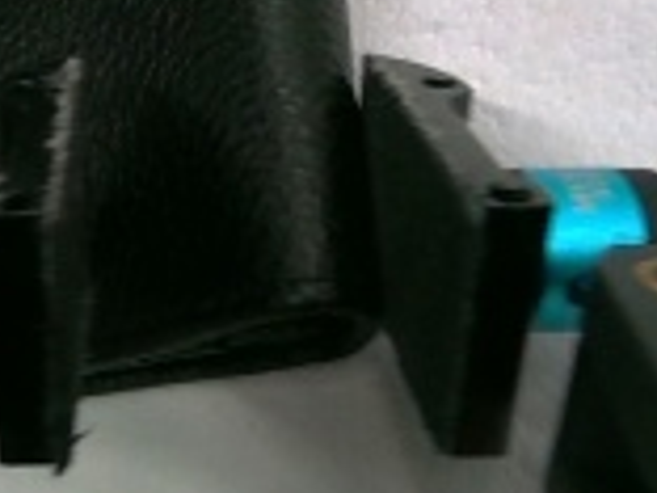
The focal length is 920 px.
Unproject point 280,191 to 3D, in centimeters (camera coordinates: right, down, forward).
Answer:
(-0.5, -0.5, 9.2)

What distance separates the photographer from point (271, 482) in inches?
4.18

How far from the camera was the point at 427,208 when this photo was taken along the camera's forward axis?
8.4cm

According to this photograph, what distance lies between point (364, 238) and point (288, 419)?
25 mm

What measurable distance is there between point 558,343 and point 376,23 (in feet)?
0.16

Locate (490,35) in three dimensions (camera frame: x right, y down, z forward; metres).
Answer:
(0.019, -0.026, 0.116)

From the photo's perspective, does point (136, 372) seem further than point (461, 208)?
Yes

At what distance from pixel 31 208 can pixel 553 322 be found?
46 millimetres

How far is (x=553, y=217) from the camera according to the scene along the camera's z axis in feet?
0.28

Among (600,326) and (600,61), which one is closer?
(600,326)

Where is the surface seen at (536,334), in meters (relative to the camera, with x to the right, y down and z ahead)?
(0.020, 0.008, 0.095)

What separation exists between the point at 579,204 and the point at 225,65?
0.04 m

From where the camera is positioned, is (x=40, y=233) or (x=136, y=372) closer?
(x=40, y=233)

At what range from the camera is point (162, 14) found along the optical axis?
10.0cm

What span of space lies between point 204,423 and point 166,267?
0.03 metres

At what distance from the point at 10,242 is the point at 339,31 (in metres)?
0.05

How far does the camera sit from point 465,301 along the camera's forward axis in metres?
0.08

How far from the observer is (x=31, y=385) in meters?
0.08

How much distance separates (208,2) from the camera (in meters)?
0.10

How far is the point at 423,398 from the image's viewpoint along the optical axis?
3.53 inches

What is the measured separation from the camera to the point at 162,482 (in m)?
0.11
